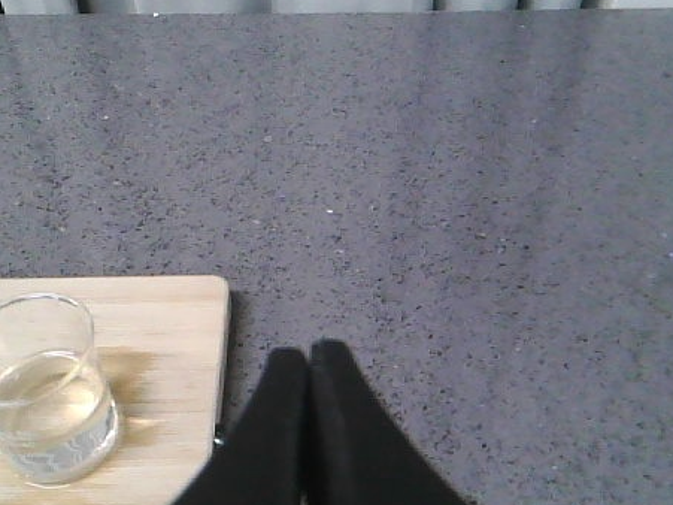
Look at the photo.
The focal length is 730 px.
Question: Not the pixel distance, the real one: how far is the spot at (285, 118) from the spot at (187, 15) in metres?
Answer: 0.174

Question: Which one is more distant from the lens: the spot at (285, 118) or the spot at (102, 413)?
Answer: spot at (285, 118)

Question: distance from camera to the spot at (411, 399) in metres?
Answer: 0.341

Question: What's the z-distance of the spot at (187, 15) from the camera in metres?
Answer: 0.601

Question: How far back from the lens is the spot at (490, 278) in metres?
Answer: 0.394

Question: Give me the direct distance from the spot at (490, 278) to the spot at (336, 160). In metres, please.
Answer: 0.130

